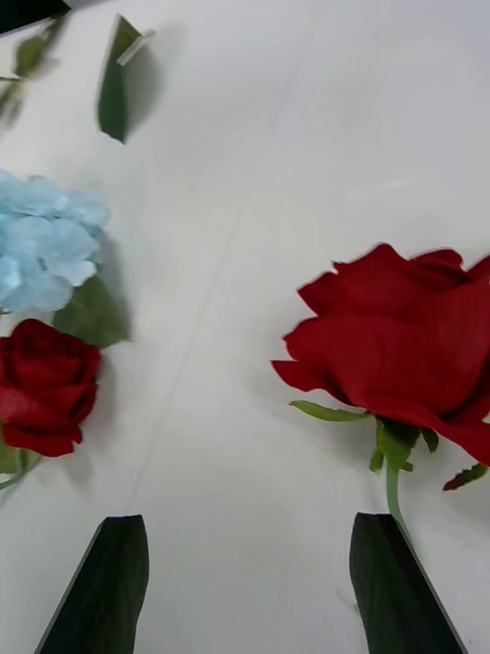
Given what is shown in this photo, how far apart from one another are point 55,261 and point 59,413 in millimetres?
100

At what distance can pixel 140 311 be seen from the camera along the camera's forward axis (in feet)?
0.931

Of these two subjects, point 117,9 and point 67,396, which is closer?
point 67,396

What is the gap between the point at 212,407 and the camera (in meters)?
0.232

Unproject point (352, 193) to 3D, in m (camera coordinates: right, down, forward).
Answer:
(0.062, -0.074, 0.219)

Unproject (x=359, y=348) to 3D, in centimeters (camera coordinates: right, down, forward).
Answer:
(3.9, 0.7, 13.1)

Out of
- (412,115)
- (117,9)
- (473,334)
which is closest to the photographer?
(473,334)

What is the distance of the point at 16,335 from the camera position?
25.9 centimetres

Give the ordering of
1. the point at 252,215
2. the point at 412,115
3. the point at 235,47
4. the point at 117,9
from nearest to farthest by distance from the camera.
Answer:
the point at 412,115, the point at 252,215, the point at 235,47, the point at 117,9

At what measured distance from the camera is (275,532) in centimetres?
19.6

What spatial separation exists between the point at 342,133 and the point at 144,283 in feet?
0.532

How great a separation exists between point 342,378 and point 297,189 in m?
0.138

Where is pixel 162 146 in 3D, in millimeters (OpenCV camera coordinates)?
(-61, -145, 318)

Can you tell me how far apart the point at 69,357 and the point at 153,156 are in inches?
6.77

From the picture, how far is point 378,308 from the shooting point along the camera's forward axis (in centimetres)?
12.8

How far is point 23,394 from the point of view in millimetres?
241

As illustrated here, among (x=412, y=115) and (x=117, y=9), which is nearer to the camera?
(x=412, y=115)

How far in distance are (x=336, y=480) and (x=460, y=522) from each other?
52mm

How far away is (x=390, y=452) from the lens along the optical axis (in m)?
0.162

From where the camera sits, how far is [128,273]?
0.301 m

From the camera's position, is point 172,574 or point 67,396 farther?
point 67,396

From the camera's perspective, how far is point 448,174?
0.194 metres

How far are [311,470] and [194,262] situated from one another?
5.91 inches
